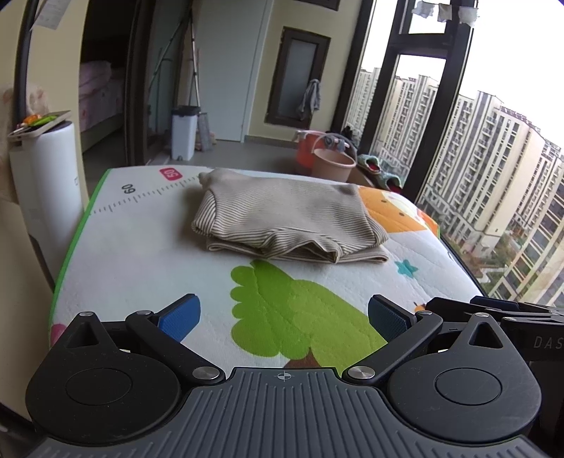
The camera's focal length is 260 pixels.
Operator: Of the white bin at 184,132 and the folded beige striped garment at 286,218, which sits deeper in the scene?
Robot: white bin
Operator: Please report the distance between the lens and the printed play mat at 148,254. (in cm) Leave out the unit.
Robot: 33.3
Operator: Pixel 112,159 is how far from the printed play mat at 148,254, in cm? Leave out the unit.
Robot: 174.4
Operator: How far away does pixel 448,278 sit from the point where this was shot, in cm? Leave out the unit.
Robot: 41.8
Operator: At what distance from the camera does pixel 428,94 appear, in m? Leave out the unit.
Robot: 1.191
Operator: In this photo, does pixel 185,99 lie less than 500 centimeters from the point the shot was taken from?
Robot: Yes
